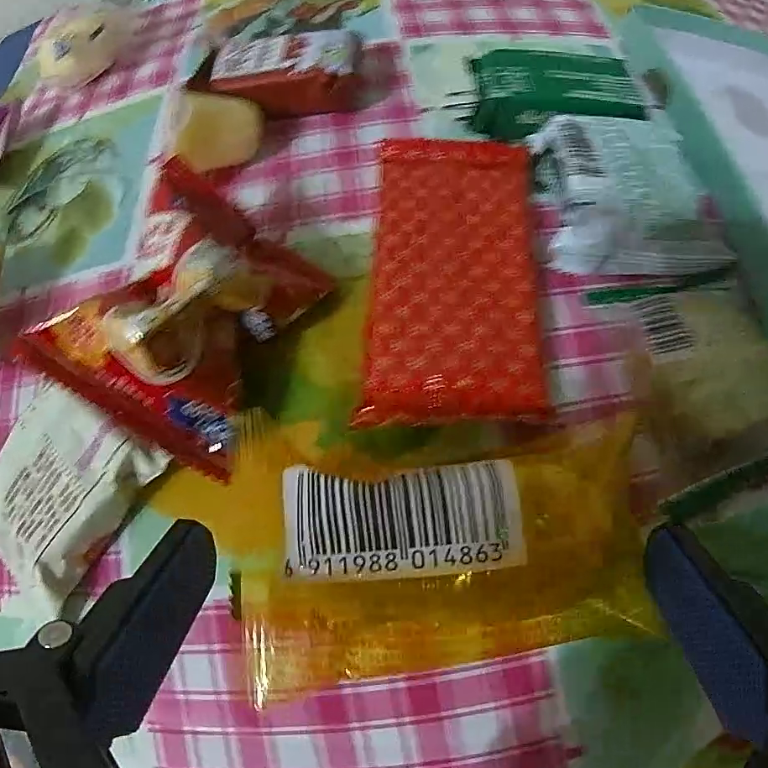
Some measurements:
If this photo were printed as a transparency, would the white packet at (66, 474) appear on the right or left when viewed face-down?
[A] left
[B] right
[B]
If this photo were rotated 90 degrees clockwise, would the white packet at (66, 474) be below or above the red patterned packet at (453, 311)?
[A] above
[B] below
[A]
